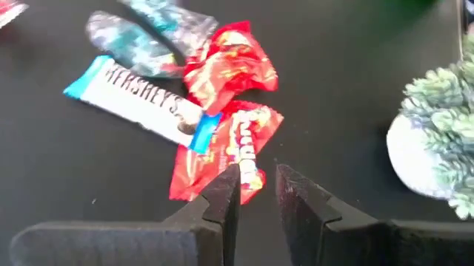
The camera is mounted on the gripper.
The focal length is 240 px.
### gripper has to go right for the red candy packet @ (229, 69)? Write 1 for yes and 0 for no.
0

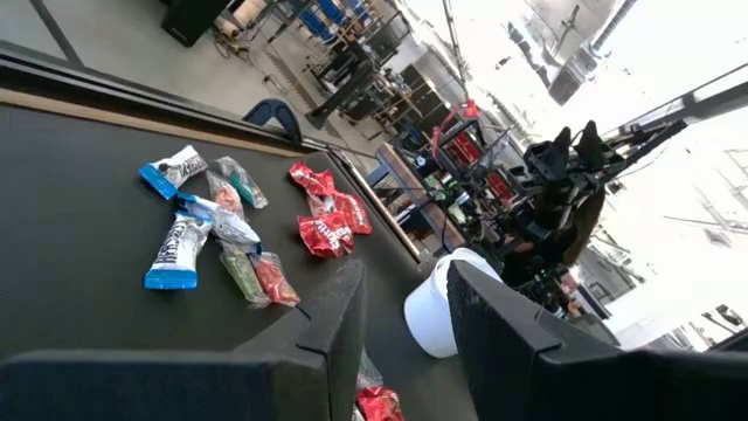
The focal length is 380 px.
### gripper has to go right for the red bag @ (325, 233)? Write 1 for yes and 0 for no.
0

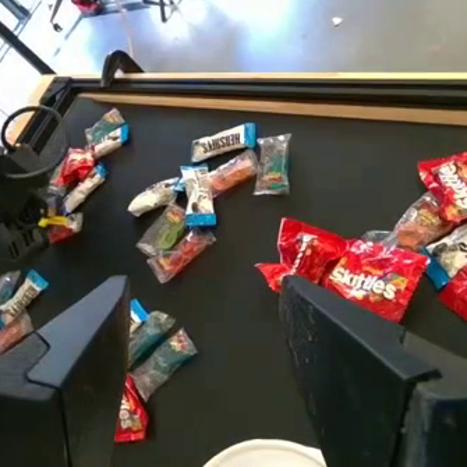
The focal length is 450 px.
### gripper has to go right for the red candy @ (464, 179)? Write 1 for yes and 0 for no.
1

